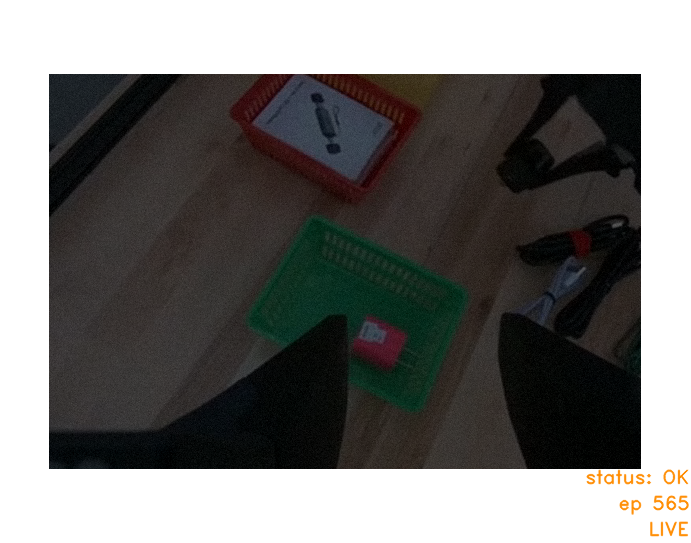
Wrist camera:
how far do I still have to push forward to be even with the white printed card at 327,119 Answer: approximately 42.5 cm
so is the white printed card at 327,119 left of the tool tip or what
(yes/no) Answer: yes
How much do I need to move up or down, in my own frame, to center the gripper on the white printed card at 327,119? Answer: up 0.3 cm
